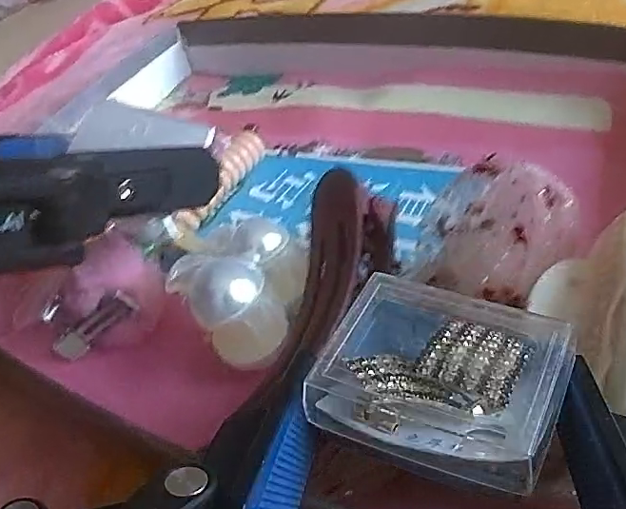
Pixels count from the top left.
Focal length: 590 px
[INFO] real distance the point at (139, 385) to the point at (564, 22): 23 centimeters
[INFO] farther item, the point at (564, 22) vs the point at (13, 188): the point at (564, 22)
[INFO] more remote of the point at (139, 385) and the point at (83, 108): the point at (83, 108)
[INFO] depth gap the point at (514, 58) vs the point at (122, 457): 8 centimeters
